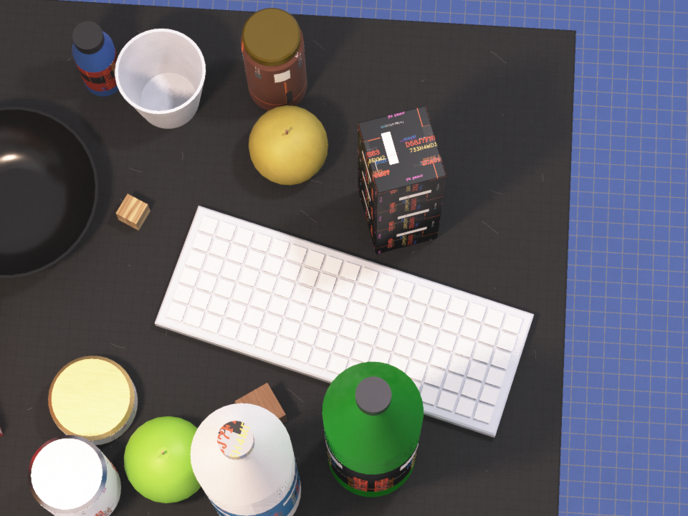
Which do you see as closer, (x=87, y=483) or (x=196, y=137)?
(x=87, y=483)

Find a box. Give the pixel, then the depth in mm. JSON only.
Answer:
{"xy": [400, 179], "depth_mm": 1652}

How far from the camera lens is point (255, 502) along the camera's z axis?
1.561 meters

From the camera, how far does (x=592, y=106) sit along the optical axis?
2.889 metres

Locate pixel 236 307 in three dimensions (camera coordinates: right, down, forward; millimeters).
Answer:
(-108, 50, 1824)

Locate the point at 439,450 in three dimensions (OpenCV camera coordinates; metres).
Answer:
(0.095, 0.191, 1.802)

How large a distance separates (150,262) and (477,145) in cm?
35.8

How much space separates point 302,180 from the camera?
1836 mm

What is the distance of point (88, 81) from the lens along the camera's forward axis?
6.117 feet

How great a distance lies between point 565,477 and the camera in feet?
8.980

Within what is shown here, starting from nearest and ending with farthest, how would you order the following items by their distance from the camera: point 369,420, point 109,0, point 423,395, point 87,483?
point 369,420 < point 87,483 < point 423,395 < point 109,0

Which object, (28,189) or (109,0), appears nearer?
(28,189)

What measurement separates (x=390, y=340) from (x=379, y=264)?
0.085 metres

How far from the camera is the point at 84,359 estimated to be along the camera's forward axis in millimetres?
1793

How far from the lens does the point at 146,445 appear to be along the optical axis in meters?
1.731

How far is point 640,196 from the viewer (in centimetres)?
285.0

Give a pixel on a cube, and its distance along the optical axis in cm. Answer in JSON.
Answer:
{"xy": [132, 211], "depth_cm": 184.3}

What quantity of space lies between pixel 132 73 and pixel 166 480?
42.4 centimetres

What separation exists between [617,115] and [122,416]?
133.8 centimetres
